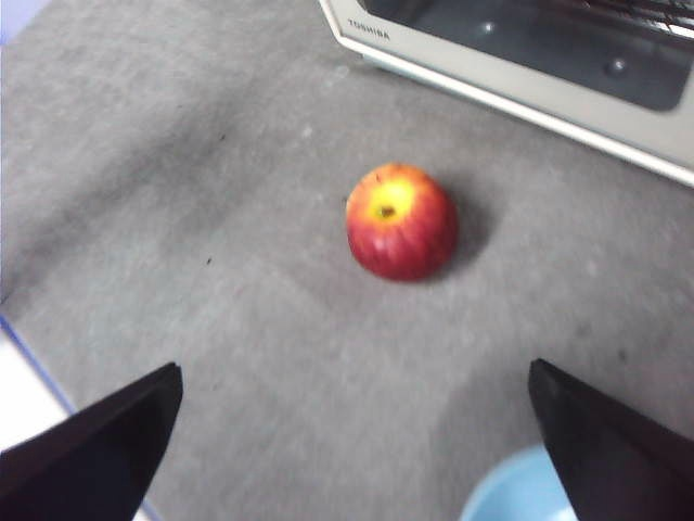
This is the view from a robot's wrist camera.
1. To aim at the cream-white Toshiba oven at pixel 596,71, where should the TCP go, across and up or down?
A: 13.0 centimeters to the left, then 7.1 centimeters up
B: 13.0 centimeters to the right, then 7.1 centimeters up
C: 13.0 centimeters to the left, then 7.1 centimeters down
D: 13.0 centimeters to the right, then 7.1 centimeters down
B: 13.0 centimeters to the right, then 7.1 centimeters up
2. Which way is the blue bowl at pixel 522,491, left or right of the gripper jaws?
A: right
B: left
A: right
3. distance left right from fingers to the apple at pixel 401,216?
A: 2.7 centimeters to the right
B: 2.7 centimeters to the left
A: 2.7 centimeters to the right
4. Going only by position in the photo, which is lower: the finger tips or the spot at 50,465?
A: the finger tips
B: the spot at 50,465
B: the spot at 50,465
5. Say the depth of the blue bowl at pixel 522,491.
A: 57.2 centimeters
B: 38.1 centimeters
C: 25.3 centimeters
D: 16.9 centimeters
C: 25.3 centimeters
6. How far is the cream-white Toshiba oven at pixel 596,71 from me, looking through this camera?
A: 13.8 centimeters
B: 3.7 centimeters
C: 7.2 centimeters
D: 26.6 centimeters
D: 26.6 centimeters
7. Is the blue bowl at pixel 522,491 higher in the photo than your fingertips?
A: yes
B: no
B: no
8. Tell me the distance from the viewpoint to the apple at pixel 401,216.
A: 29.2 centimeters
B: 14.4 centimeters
A: 29.2 centimeters
